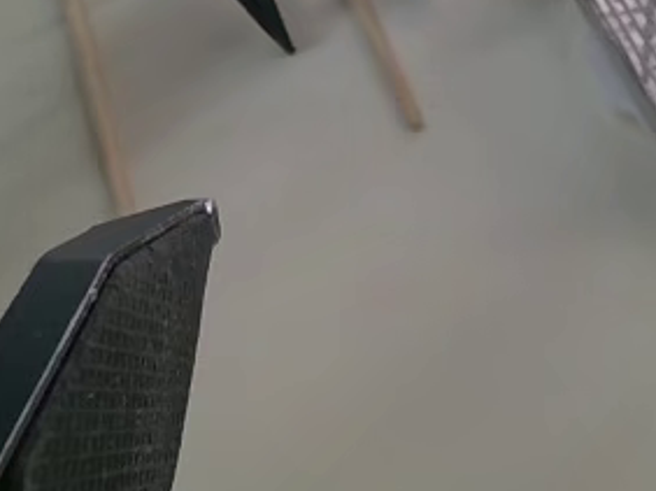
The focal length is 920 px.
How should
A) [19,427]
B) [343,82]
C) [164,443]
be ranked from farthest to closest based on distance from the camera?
1. [343,82]
2. [164,443]
3. [19,427]

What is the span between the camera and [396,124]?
1.213 ft

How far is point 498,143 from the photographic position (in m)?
0.353

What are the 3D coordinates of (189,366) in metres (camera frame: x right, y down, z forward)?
(-0.014, 0.012, 0.096)

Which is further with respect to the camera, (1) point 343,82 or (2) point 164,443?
(1) point 343,82

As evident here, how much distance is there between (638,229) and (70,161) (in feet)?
0.757

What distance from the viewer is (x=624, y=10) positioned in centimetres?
35.6

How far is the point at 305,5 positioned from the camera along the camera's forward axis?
1.422 feet

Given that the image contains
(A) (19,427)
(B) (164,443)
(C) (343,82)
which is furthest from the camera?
(C) (343,82)

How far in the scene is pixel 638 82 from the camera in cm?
34.4

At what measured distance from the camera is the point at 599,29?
14.92 inches

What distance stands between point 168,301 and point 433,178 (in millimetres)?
266

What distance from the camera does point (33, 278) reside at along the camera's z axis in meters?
0.078

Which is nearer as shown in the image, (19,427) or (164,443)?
(19,427)

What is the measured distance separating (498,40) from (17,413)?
1.172 ft

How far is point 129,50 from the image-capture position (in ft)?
1.428

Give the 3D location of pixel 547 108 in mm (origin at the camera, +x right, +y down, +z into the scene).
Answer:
(88, -55, 360)

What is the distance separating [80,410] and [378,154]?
11.72 inches

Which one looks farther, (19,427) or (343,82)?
(343,82)

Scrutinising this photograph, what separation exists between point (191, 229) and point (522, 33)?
32.6 centimetres

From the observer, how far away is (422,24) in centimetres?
40.9

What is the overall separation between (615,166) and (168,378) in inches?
10.84

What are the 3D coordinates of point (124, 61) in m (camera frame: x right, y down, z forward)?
(-0.094, -0.086, 0.429)
